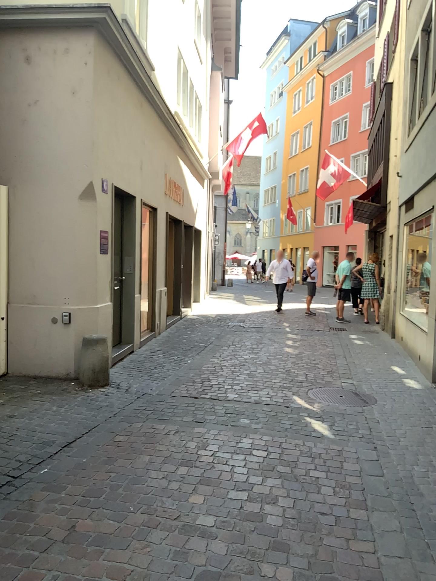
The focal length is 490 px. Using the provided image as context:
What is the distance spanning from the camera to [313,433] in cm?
407

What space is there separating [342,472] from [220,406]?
162 centimetres

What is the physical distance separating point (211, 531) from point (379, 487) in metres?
1.23

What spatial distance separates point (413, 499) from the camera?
118 inches

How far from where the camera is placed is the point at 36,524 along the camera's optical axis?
2.54m

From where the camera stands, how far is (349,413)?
4.65 m

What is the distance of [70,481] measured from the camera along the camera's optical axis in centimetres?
304

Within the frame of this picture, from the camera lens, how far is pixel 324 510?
281 cm

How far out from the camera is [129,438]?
12.4 ft

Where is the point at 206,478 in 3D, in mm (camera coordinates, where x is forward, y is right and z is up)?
(3127, -79, -1223)

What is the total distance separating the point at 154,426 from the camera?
4.07 meters

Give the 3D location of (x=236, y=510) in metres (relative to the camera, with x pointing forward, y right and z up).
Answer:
(2.75, 0.10, -1.25)

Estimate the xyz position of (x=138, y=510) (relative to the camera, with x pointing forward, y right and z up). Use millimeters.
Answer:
(2693, -445, -1229)

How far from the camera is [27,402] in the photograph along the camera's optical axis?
465cm
